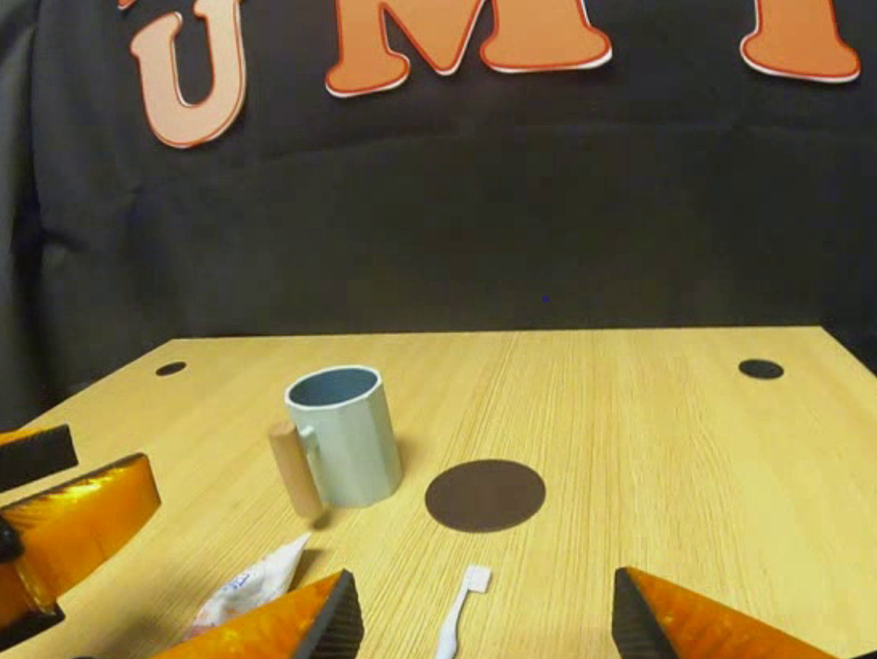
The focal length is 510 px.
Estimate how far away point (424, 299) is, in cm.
72.2
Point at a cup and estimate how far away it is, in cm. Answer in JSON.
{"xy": [336, 442], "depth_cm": 35.7}
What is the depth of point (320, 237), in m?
0.702
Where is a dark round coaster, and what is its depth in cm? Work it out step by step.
Position in the image: (485, 494)
Endpoints: (426, 496), (543, 496)
Span in the image = 543 - 426 = 117 px
Physical span ≈ 9.0 cm
Depth = focal length · physical span / span in the image = 510 · 9.0 / 117 = 39.2 cm
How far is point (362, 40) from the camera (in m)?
0.516
